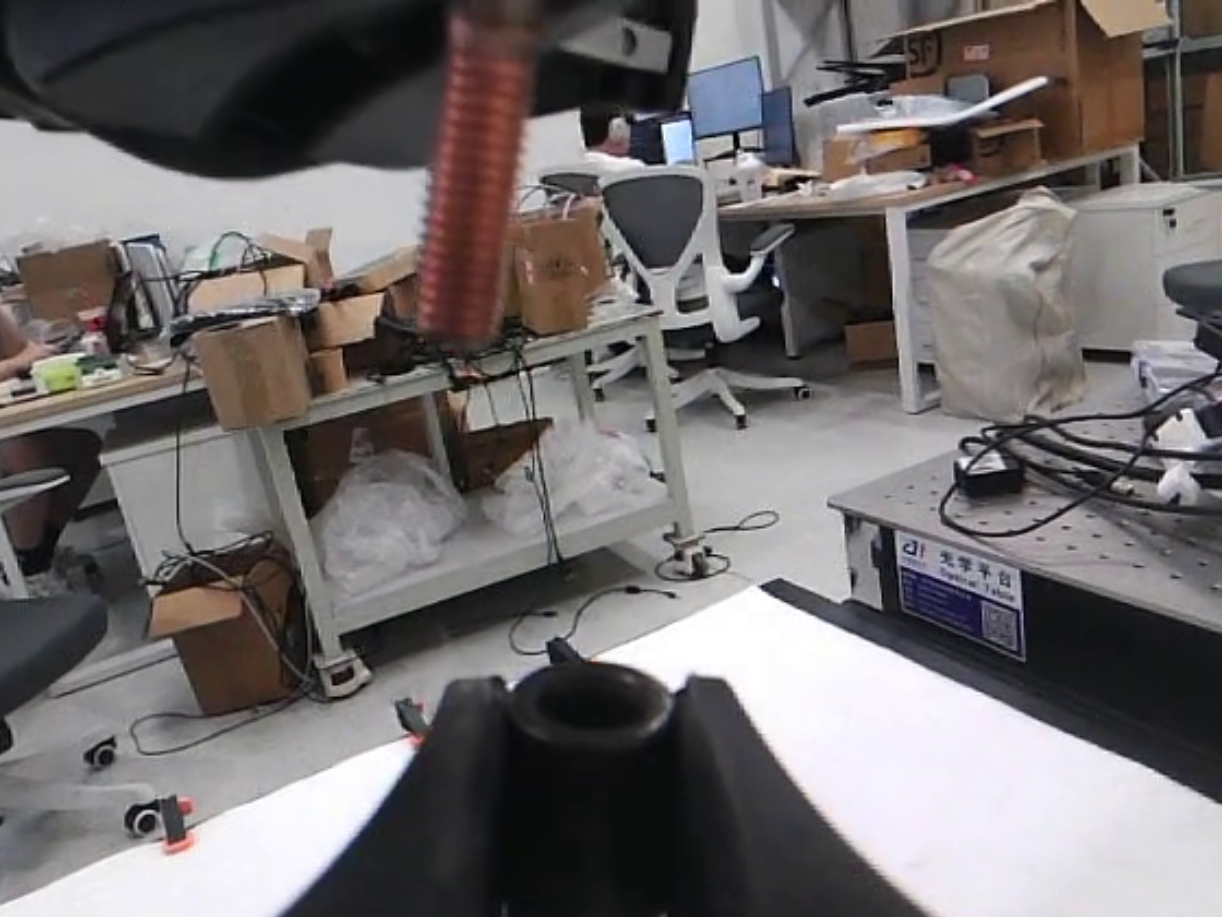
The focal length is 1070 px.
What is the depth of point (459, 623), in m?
2.624
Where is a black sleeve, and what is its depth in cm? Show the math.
Position in the image: (579, 863)
Opposite edges: (511, 835), (668, 842)
Apparent span = √((668 − 511)² + (842 − 835)²) = 157 px
Actual span ≈ 1.6 cm
Depth = focal length × actual span / apparent span = 1070 × 1.6 / 157 = 10.9 cm
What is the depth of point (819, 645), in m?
0.759
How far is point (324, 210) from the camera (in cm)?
367.2
